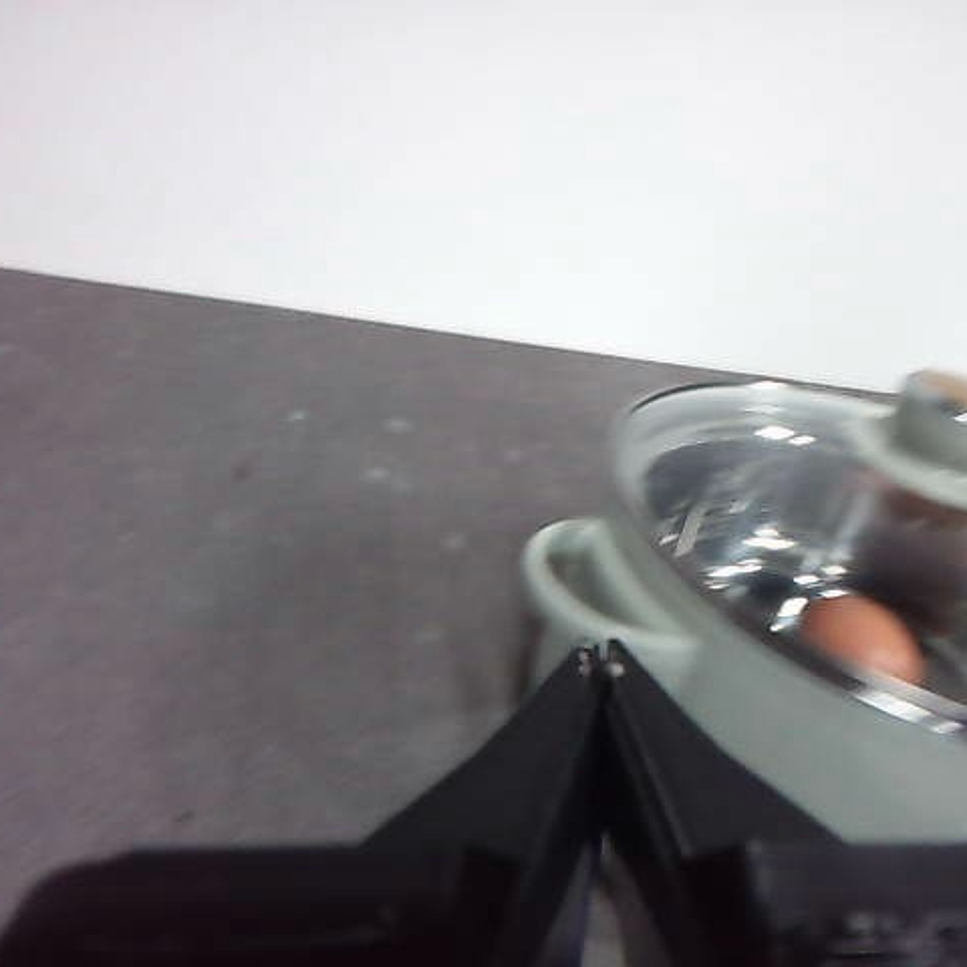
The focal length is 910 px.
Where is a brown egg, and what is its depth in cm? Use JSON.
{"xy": [865, 637], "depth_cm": 37.2}
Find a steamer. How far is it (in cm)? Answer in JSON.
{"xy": [746, 687], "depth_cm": 27.2}
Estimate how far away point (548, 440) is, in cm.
67.2
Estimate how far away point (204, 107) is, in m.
0.683
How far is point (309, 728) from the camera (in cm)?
37.6
